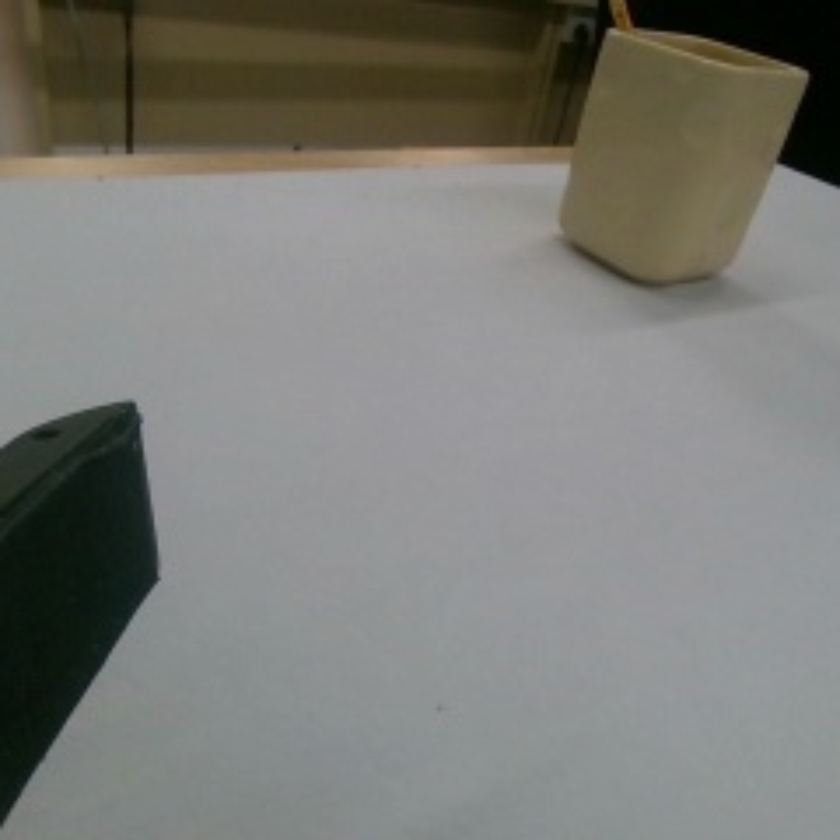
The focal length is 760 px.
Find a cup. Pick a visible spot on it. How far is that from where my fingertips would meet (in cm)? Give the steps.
Where the fingertips would meet: at (516, 433), depth ≈ 11.2 cm
Cup: at (677, 155), depth ≈ 35.8 cm
Forward = object depth - fingertip depth = 35.8 - 11.2 = 24.6 cm
Right of the fingertips ≈ 9.8 cm
Down from the fingertips ≈ -12.7 cm
Distance = sqrt(forward^2 + right^2 + down^2) = sqrt(24.6^2 + 9.8^2 + (-12.7)^2) = 29.4 cm
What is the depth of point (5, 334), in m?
0.265
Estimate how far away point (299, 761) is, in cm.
16.1
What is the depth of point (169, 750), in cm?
15.8
